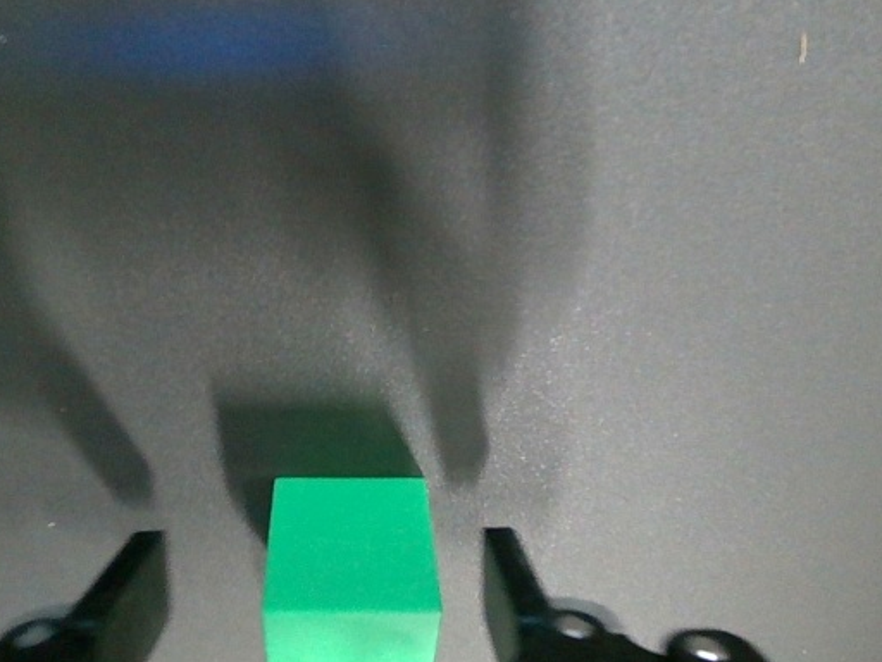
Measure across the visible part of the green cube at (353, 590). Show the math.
Real span ~ 3.4 cm
Endpoints: (266, 590), (438, 590)
Span in the image = 438 - 266 = 172 px
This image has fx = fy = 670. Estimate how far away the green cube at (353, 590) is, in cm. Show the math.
Distance from the camera = focal length * real span / span in the image = 670 * 3.4 / 172 = 13.2 cm
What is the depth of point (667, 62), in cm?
10.1
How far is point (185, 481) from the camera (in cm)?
15.0
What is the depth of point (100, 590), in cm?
12.7
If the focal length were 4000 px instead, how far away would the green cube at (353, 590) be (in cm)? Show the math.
Distance from the camera = focal length * real span / span in the image = 4000 * 3.4 / 172 = 79.1 cm
